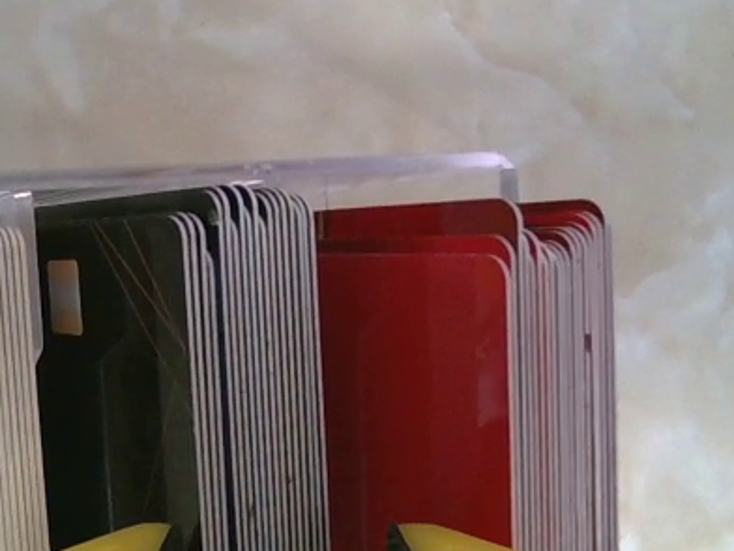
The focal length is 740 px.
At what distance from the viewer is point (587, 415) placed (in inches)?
3.68

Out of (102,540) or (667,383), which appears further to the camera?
(667,383)

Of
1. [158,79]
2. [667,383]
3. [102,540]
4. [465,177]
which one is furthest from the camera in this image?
[667,383]

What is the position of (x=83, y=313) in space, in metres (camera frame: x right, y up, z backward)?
(-0.038, -0.005, -0.096)

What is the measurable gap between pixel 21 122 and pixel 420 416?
0.099m

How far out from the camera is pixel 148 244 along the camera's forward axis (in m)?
0.084

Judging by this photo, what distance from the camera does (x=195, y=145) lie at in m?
0.151

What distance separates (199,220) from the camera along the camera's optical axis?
0.269ft

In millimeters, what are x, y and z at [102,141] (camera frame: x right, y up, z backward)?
(-53, 27, -144)

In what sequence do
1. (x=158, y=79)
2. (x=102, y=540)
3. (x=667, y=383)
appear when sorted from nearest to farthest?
(x=102, y=540) → (x=158, y=79) → (x=667, y=383)

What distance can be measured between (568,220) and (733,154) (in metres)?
0.136

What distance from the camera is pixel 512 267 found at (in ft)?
0.284

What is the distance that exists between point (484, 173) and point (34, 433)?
4.76 inches

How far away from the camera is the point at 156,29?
5.79 inches

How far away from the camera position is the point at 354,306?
0.097 metres

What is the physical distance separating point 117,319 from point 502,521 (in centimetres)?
5.3

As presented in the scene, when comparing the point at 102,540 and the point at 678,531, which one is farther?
the point at 678,531

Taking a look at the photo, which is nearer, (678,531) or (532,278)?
(532,278)

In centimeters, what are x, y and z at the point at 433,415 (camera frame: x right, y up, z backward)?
(0.8, -1.7, -9.3)

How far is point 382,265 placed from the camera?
3.70 inches

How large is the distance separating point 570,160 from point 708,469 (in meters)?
0.094

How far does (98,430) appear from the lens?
0.096m
